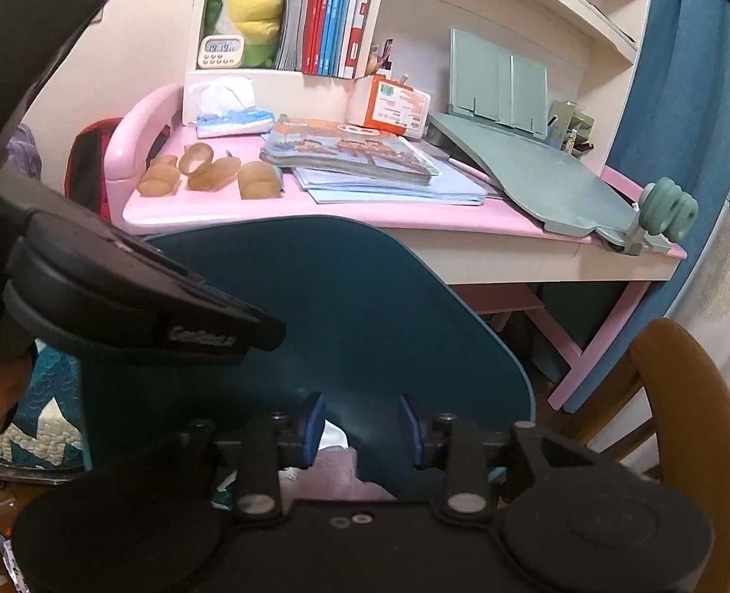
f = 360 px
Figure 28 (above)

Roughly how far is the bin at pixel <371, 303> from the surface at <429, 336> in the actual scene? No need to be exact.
0.06 meters

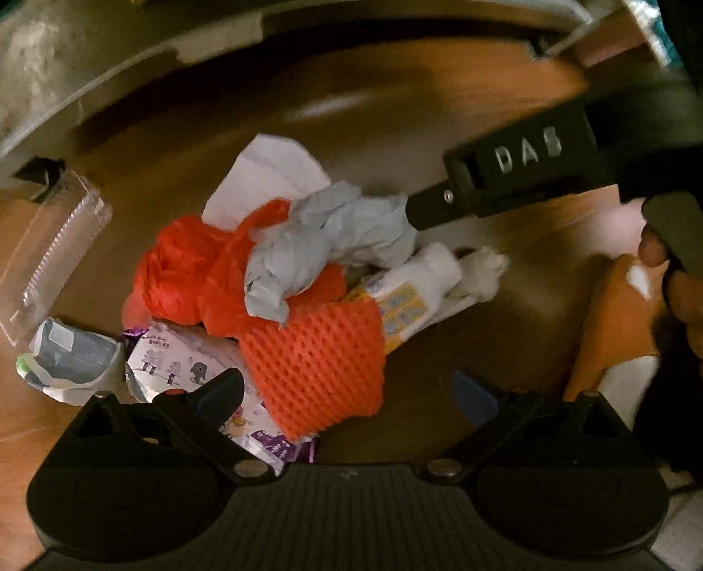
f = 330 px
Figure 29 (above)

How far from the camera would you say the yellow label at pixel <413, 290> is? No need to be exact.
0.24 meters

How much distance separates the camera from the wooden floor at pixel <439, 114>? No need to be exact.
0.28 meters

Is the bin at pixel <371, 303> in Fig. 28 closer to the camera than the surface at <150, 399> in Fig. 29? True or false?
False

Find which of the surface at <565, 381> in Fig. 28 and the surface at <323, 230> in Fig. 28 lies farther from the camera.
The surface at <565, 381> in Fig. 28

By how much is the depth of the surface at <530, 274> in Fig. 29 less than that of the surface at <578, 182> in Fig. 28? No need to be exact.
0.26 meters

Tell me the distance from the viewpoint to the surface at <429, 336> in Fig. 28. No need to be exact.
0.26 meters

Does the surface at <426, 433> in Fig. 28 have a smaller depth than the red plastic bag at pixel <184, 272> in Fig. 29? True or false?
True

